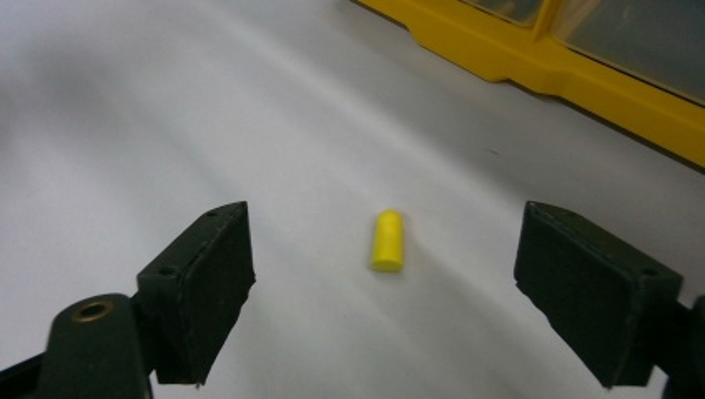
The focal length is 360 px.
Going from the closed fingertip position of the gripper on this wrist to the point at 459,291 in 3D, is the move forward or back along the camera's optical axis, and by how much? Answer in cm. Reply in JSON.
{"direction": "forward", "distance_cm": 2.3}

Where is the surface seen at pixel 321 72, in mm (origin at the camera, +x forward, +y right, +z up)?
(202, -17, 71)

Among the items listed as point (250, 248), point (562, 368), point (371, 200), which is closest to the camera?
point (250, 248)

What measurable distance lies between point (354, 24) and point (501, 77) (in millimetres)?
96

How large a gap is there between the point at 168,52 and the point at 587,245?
248 mm

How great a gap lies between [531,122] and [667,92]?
4.9 centimetres

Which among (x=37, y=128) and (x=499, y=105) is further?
(x=37, y=128)

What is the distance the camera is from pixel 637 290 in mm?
61

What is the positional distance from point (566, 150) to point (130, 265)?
7.80 inches

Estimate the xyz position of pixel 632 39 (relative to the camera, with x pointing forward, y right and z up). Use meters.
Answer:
(0.138, 0.108, 0.062)

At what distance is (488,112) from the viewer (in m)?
0.175

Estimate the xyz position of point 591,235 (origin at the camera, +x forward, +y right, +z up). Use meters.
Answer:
(0.075, 0.050, -0.008)

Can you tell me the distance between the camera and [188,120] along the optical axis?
19.6 centimetres

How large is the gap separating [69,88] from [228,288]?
22.2 centimetres

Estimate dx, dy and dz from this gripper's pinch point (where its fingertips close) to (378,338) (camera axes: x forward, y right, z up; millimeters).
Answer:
(18, 1, -44)

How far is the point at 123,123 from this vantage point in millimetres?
201

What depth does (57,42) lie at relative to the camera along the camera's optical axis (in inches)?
9.76

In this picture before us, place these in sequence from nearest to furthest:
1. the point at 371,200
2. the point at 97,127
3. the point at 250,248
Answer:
1. the point at 250,248
2. the point at 371,200
3. the point at 97,127

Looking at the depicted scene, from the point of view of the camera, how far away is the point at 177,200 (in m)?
0.171

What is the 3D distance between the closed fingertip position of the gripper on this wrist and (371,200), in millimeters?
47

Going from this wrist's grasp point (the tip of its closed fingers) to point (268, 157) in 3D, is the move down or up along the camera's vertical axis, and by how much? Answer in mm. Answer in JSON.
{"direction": "up", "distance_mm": 27}

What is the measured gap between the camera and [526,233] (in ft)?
0.297

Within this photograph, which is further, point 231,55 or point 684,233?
point 231,55

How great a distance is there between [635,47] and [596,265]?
0.389ft

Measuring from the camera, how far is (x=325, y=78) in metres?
0.200

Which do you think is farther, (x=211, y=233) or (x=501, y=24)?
(x=501, y=24)

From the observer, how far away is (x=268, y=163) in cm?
17.5
